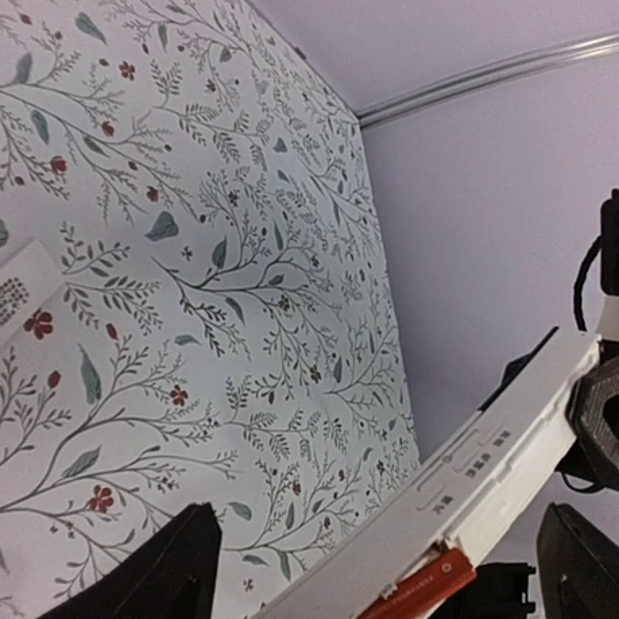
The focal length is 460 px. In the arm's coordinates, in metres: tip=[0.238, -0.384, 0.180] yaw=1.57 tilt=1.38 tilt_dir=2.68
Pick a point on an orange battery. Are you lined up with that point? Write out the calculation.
Orange battery: pixel (422, 591)
Spot straight below the gripper: (18, 506)
Error right in the image ≈ 0.015 m
Error up in the image ≈ -0.013 m
Image right, in the arm's axes = (cos(yaw), sin(yaw)) = (cos(1.57), sin(1.57)) = (0.001, 1.000)
Image up, in the arm's axes = (-sin(yaw), cos(yaw)) = (-1.000, 0.001)
Move = error right · image right + error up · image up = 0.015 · (0.001, 1.000) + (-0.013) · (-1.000, 0.001) = (0.013, 0.015) m
Goal = tip + move = (0.238, -0.384) + (0.013, 0.015) = (0.251, -0.369) m
Length of the move = √(0.013² + 0.015²) = 0.01985 m
Lined up (within 0.02 m)? 0.01985 < 0.02, so yes
